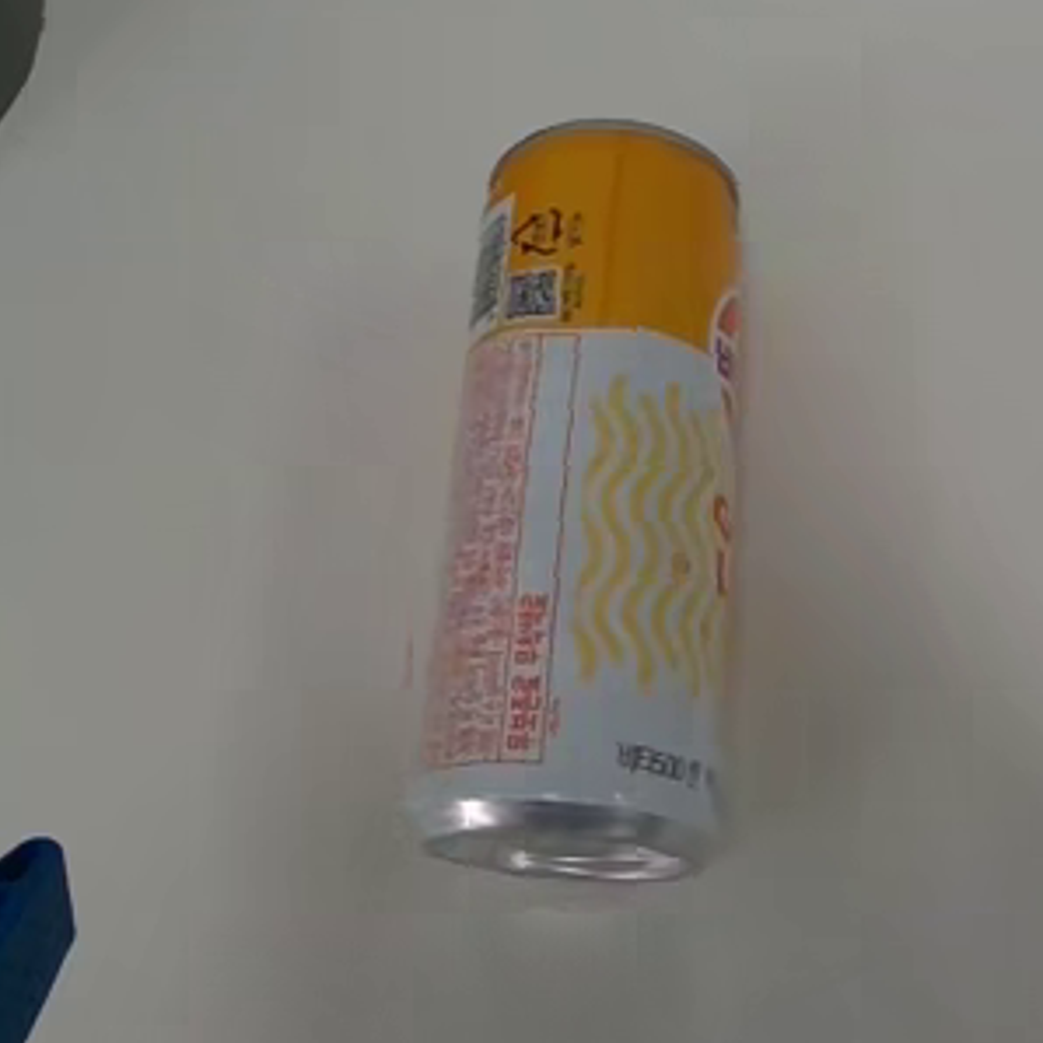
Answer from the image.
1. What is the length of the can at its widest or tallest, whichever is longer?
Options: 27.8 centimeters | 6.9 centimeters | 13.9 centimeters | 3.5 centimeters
13.9 centimeters
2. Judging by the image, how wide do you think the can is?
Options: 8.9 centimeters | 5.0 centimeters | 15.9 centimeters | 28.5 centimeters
5.0 centimeters
